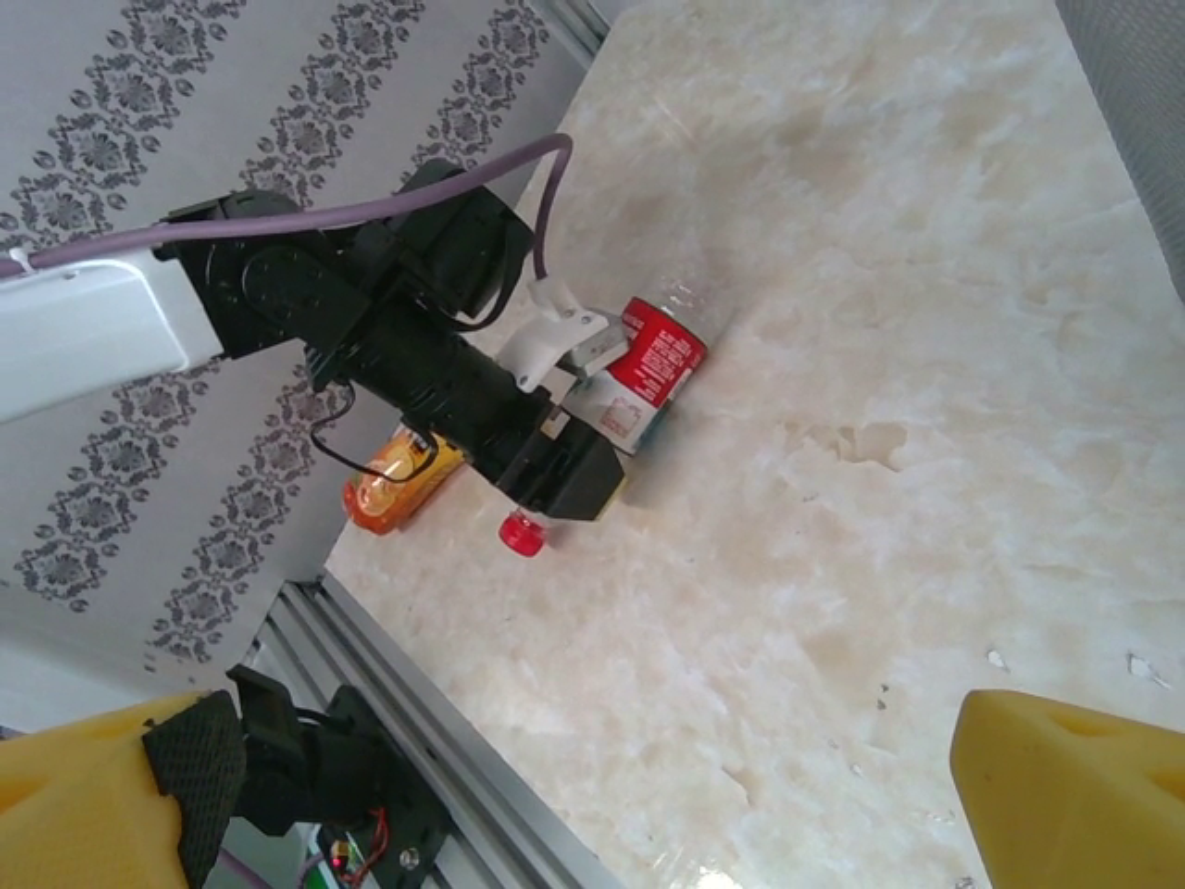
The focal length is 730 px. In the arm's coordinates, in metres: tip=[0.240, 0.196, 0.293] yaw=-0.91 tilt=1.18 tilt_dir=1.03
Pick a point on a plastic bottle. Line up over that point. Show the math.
Plastic bottle: at (652, 356)
Going straight down, the gripper lands at: (1089, 859)
Offset right in the picture ~ -0.144 m
Offset up in the picture ~ 0.291 m
Picture right, in the arm's axes = (cos(yaw), sin(yaw)) = (cos(-0.91), sin(-0.91)) = (0.614, -0.790)
Picture up, in the arm's axes = (-sin(yaw), cos(yaw)) = (0.790, 0.614)
Move = offset right * picture right + offset up * picture up = -0.144 * (0.614, -0.790) + 0.291 * (0.790, 0.614) = (0.141, 0.292) m
Target = tip + move = (0.240, 0.196) + (0.141, 0.292) = (0.381, 0.488) m
Distance to move = sqrt(0.141**2 + 0.292**2) = 0.324 m
Already lined up (within 0.02 m)? 0.324 >= 0.02, so no
